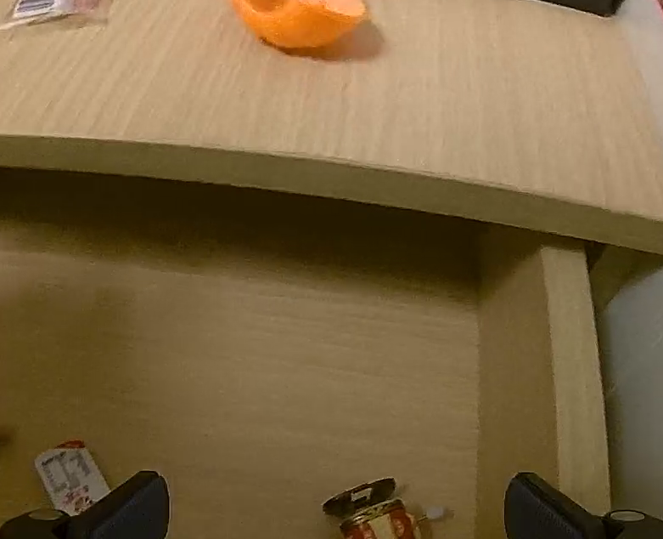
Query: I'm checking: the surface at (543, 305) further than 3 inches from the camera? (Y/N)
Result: Y.
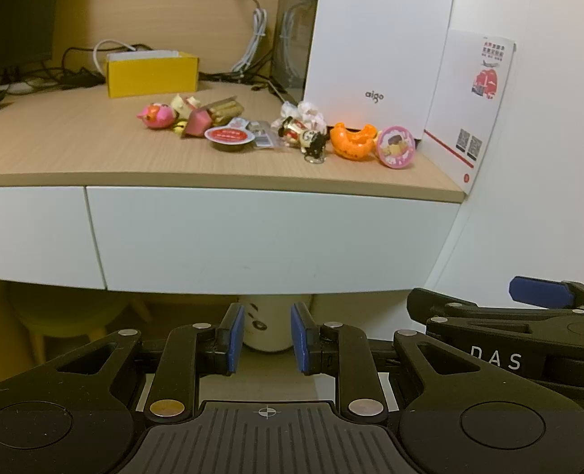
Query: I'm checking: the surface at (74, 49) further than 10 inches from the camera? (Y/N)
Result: Y.
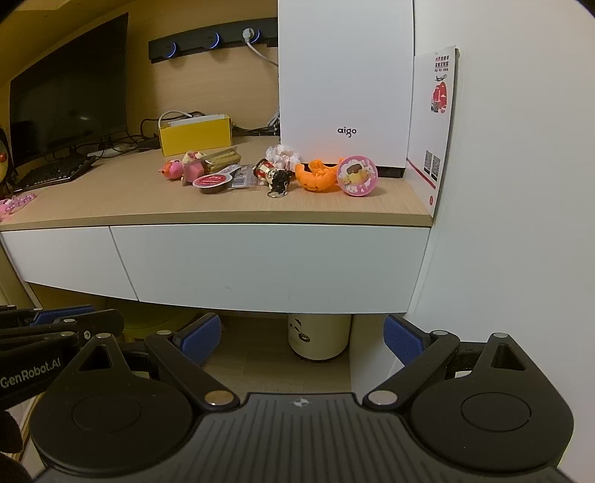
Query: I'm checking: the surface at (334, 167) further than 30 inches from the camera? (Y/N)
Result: N.
